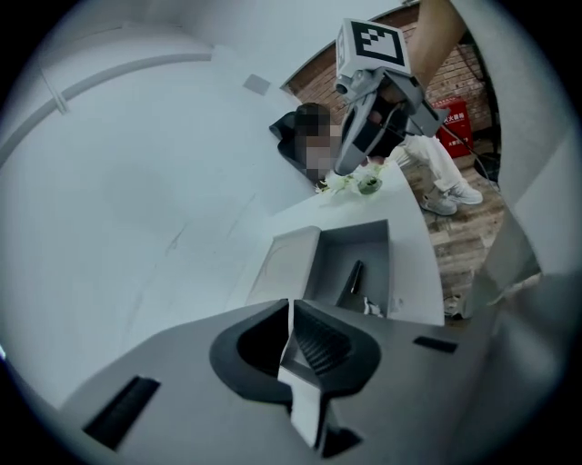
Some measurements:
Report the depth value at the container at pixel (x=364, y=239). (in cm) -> It's about 24.4 centimetres away.
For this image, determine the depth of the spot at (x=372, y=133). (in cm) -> Its depth is about 11.8 centimetres.
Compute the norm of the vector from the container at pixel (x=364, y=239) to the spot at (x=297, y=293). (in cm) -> That's roughly 15.9 centimetres.
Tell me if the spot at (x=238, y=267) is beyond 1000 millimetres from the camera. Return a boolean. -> false
